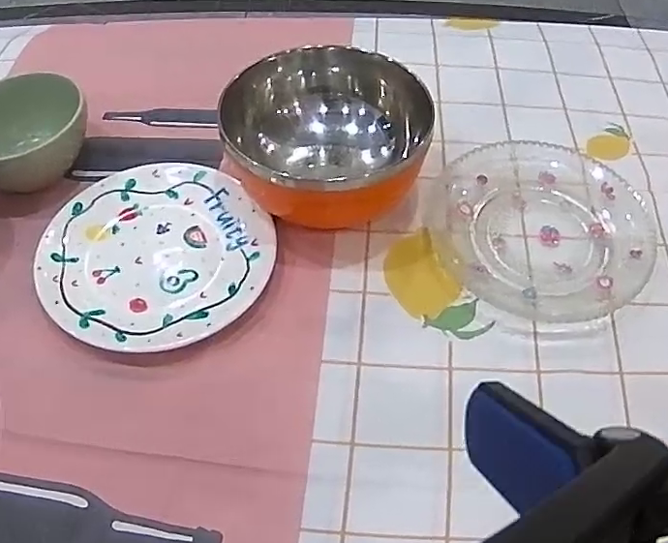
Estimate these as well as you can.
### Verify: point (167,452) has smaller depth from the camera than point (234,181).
Yes.

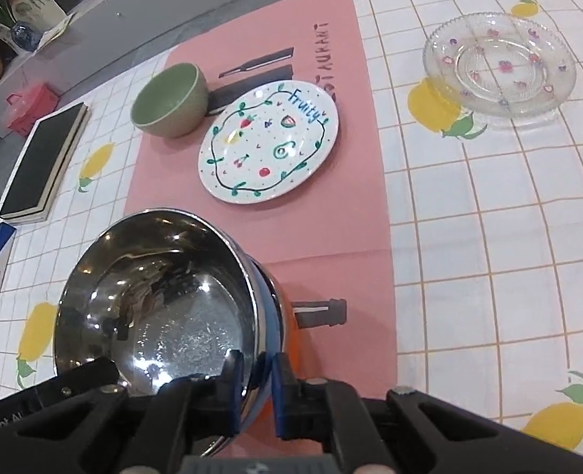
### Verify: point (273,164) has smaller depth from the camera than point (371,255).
No.

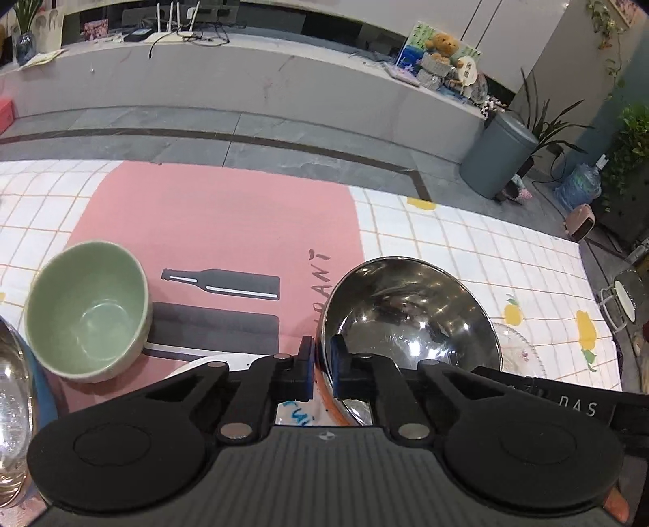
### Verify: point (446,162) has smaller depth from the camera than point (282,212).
No.

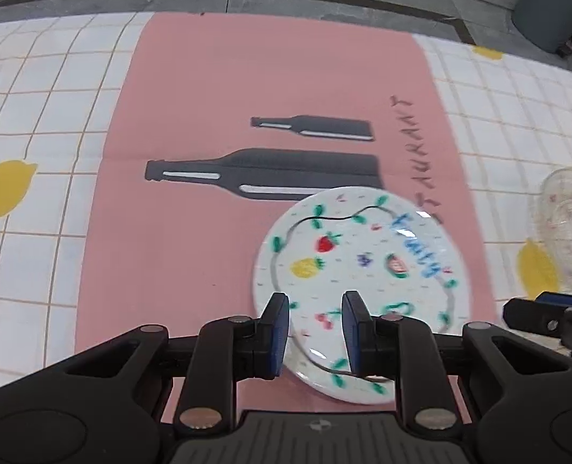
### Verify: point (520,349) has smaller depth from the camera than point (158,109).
Yes.

